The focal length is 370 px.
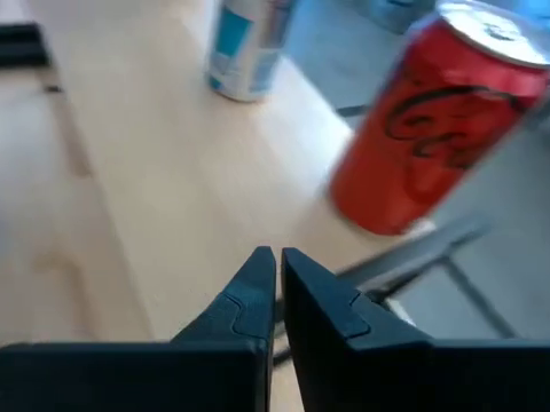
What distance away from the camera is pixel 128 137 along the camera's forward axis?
0.237 m

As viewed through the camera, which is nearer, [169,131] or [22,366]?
[22,366]

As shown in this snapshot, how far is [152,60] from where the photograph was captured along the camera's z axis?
0.293 metres

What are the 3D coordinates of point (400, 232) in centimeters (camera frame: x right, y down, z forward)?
(7.7, 1.6, 23.5)

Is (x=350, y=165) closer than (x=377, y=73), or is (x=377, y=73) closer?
(x=350, y=165)

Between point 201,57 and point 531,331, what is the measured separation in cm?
168.5

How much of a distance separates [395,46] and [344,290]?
3.028 m

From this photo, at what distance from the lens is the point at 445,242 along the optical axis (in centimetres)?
21.6

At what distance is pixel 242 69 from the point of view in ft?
0.859

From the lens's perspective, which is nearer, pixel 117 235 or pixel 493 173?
pixel 117 235

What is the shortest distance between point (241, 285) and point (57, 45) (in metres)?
0.290

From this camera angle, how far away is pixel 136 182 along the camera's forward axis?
21.7cm

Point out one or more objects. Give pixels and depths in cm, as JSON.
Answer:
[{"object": "red can", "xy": [435, 119], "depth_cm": 17.2}]

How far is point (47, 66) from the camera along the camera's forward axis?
1.513ft

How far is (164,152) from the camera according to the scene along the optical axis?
23.8 cm

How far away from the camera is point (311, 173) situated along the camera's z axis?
0.262m

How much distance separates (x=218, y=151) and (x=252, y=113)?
5.3cm

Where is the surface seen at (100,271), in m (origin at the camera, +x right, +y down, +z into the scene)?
(-0.157, 0.059, 0.324)
